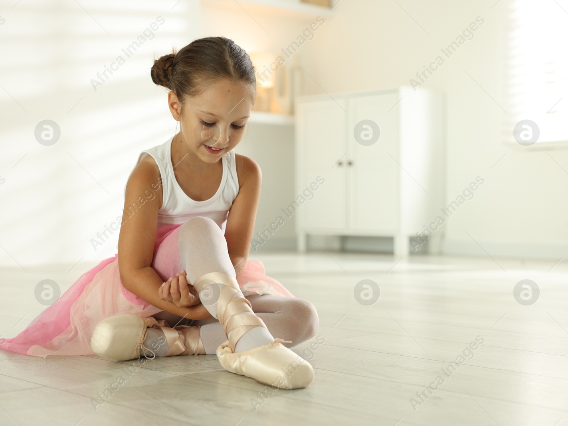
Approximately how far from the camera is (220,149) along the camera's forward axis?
1.31m

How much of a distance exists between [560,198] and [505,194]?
13.6 inches

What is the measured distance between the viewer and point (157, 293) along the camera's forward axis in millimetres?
1268

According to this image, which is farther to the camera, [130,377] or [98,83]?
[98,83]

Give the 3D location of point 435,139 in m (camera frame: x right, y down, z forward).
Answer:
(1.00, -0.48, 4.37)

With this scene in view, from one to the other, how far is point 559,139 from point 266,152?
2.04 meters

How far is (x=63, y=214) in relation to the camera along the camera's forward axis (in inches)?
151

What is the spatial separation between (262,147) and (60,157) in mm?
1560

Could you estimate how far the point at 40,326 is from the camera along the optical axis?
140 cm

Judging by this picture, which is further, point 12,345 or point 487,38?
point 487,38

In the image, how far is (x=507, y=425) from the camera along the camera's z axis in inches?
33.3

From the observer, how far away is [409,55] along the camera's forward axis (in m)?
4.52

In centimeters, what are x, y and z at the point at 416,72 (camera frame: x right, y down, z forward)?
(90, -95, 447)

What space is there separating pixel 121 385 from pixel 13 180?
9.45ft

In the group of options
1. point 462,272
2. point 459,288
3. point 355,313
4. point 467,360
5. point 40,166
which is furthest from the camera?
point 40,166

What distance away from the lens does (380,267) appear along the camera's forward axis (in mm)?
3363

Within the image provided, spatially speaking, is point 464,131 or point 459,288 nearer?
point 459,288

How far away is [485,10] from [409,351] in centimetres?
333

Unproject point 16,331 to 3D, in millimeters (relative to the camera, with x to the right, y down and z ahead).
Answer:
(-650, 288, 1613)

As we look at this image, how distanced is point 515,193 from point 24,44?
2.98m

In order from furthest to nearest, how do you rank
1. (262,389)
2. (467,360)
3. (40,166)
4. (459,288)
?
1. (40,166)
2. (459,288)
3. (467,360)
4. (262,389)

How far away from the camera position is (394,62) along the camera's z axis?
4.61 m

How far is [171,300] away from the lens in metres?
1.23
